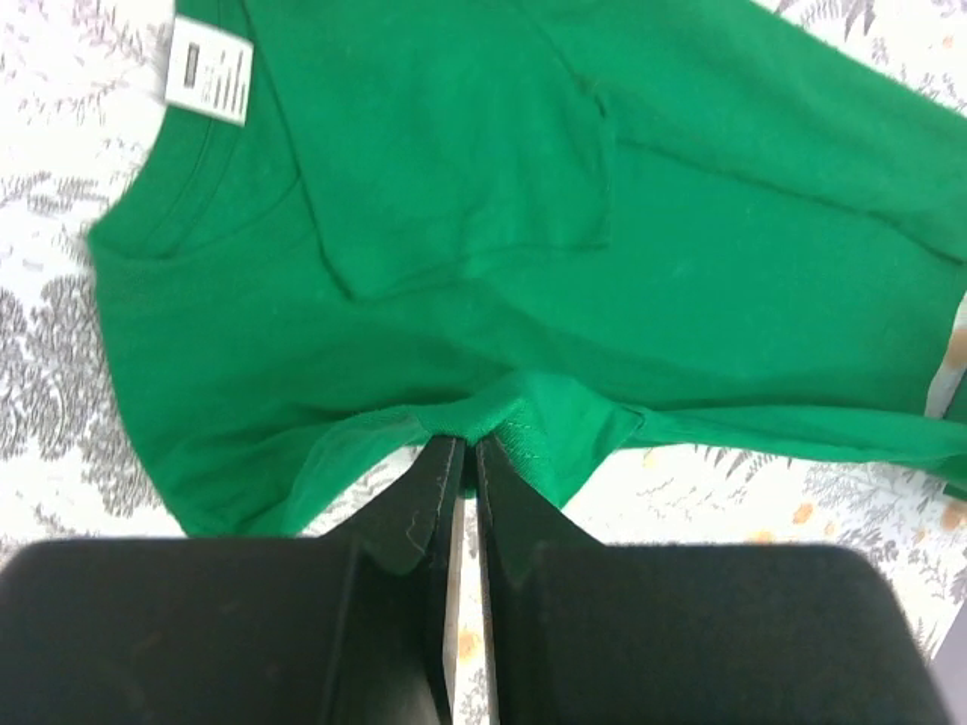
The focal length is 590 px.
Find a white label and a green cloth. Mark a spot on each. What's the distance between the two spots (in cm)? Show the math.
White label: at (209, 64), depth ≈ 23.3 cm
Green cloth: at (582, 230), depth ≈ 32.0 cm
Gap across the image ≈ 17.1 cm
Depth gap = 32.0 − 23.3 = 8.7 cm
Distance = √(gap across the image² + depth gap²) = √(17.1² + 8.7²) = 19.2 cm
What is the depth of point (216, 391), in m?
0.265
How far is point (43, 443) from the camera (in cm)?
24.7
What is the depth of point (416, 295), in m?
0.286
